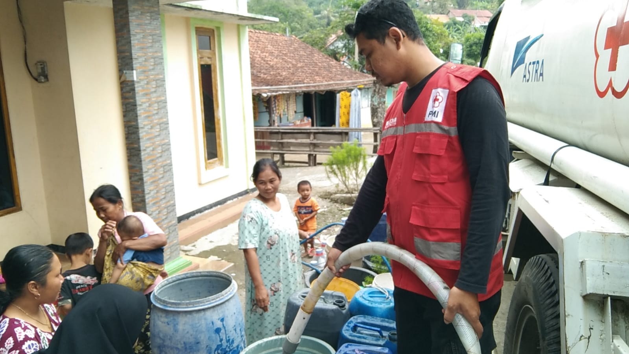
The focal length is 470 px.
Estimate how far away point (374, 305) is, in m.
2.914
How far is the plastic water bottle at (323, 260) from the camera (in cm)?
533.2
